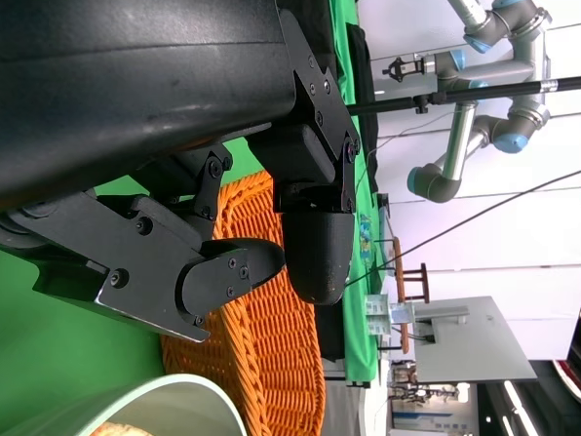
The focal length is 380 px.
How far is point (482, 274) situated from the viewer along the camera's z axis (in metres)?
1.956

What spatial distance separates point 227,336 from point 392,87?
1.504 meters

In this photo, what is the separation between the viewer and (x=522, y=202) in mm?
1821

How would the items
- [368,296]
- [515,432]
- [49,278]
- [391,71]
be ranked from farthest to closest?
[515,432]
[391,71]
[368,296]
[49,278]

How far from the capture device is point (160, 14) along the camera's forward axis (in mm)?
63

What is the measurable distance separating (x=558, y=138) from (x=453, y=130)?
77.3 centimetres

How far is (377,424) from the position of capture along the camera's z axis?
1.231 meters

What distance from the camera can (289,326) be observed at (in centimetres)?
42.4

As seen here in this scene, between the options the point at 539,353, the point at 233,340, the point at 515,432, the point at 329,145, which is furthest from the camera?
the point at 515,432

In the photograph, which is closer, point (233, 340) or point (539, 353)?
point (233, 340)

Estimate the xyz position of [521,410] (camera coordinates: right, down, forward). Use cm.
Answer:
(267.6, 223.1, 430.3)

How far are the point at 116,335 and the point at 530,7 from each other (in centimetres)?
168.7

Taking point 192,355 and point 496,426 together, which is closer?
point 192,355

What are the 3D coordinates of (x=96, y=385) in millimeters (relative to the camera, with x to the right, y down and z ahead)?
(-121, 105, 241)

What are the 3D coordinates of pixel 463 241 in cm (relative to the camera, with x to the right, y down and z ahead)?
(89.0, 12.0, 193.1)

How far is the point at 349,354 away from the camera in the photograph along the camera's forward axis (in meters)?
0.928

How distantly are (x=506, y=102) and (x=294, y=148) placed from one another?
1771 millimetres

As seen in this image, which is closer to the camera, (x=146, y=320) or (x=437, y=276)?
(x=146, y=320)

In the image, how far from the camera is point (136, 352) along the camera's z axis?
0.278 meters

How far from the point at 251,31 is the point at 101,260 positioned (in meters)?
0.057

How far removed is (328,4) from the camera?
2.480 ft

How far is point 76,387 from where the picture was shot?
8.94 inches

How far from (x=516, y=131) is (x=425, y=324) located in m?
0.831
